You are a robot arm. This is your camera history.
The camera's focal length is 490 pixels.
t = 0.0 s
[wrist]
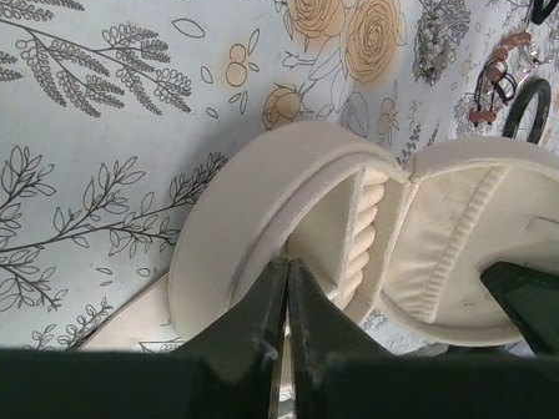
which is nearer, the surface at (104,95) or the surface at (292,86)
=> surface at (104,95)
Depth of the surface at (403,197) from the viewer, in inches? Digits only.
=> 7.3
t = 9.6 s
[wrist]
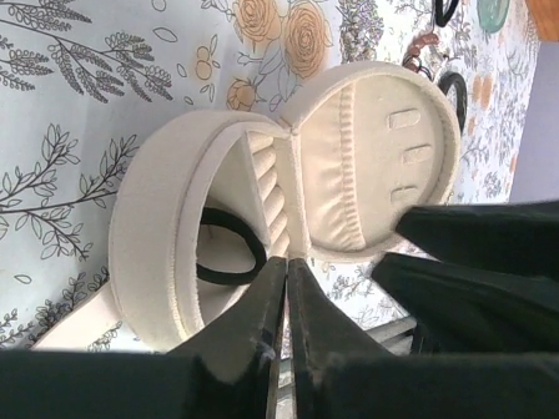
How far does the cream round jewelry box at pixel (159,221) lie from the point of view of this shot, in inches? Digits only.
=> 6.1
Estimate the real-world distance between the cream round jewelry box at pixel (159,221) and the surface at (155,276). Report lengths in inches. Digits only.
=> 0.7
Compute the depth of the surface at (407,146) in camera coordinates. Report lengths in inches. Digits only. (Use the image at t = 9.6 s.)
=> 9.5
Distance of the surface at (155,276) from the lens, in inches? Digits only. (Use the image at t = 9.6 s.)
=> 6.1
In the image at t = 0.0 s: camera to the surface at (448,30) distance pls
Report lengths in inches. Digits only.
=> 9.6
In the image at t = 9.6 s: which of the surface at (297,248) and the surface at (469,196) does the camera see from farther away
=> surface at (469,196)
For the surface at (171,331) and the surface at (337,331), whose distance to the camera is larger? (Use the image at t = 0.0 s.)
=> surface at (171,331)
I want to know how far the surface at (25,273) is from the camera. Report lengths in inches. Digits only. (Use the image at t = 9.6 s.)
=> 6.2
